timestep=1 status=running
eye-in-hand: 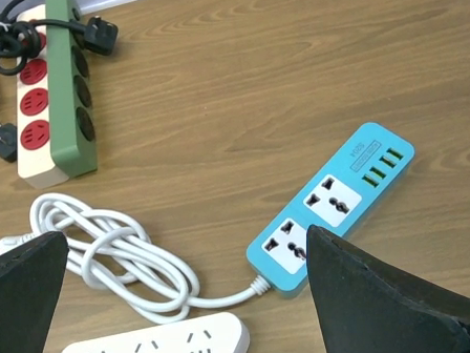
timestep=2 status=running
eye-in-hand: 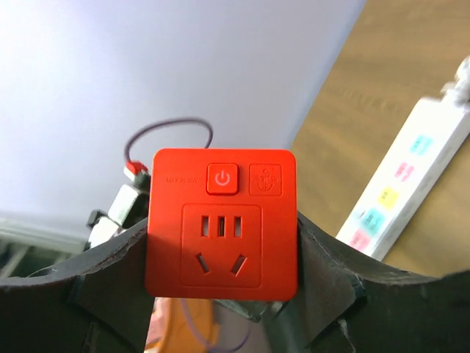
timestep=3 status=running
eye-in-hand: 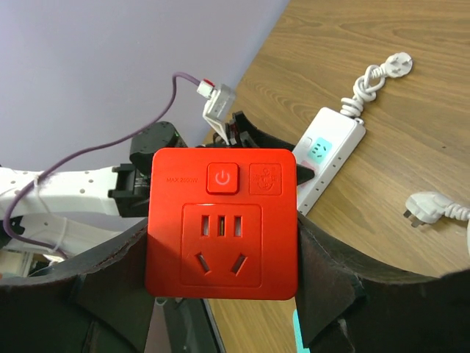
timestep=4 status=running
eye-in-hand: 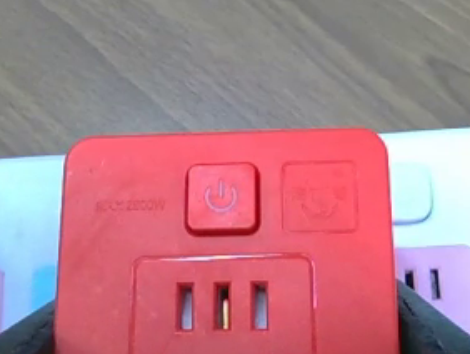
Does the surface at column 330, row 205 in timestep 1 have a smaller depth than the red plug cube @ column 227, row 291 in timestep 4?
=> no
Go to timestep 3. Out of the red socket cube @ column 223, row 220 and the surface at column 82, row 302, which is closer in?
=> the surface at column 82, row 302
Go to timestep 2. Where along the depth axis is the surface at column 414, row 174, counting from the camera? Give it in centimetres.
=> 39.2cm
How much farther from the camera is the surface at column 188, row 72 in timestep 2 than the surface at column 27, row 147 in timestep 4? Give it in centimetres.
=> 50.7cm
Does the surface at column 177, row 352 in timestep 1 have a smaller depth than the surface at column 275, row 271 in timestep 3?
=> no
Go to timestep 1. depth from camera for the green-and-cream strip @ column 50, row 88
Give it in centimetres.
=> 42.3cm
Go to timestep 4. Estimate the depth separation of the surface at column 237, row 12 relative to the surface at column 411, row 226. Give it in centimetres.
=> 5.8cm
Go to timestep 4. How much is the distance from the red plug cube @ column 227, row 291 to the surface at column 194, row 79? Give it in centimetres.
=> 12.2cm
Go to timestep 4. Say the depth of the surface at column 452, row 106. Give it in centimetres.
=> 20.8cm
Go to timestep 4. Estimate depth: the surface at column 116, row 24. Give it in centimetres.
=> 23.2cm
